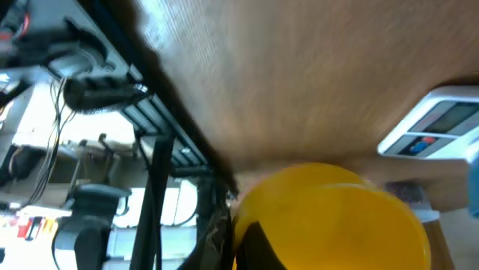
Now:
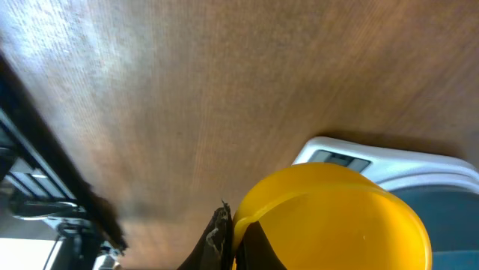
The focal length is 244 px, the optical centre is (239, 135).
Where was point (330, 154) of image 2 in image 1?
[455, 103]
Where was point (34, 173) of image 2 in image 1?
[183, 149]
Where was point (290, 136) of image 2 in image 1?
[405, 91]
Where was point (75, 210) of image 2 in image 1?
[207, 171]
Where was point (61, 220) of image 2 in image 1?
[198, 178]
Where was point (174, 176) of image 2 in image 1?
[285, 138]
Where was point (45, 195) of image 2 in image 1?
[187, 163]
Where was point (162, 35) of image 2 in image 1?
[288, 32]
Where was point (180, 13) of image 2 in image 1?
[307, 11]
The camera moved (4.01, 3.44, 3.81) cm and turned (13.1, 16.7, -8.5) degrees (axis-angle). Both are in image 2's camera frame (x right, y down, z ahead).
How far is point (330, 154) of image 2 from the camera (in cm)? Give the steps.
Same point in image 1: (455, 103)
Lens distortion: small
Without the rotation = (455, 103) rotated by (-13.1, -16.7, 8.5) degrees = (351, 182)
Parallax in y = 182 − 154 = 28 px
Pixels from centre = 182 − 135 = 47 px
Depth = (focal length × move down − pixels from centre × move ahead) / parallax = (244 × 3.44 − 47 × 3.81) / 28 = (839.36 − 179.07) / 28 = 660.29 / 28 = 23.6 cm
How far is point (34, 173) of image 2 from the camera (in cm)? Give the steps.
Same point in image 1: (183, 149)
Lens distortion: small
Without the rotation = (183, 149) rotated by (-13.1, -16.7, 8.5) degrees = (90, 196)
Parallax in x = 90 − 34 = 56 px
Pixels from centre = 90 − 239 = -149 px
Depth = (focal length × move right − pixels from centre × move ahead) / parallax = (244 × 4.01 − (-149) × 3.81) / 56 = (978.44 − (-567.69)) / 56 = 1546.13 / 56 = 27.6 cm
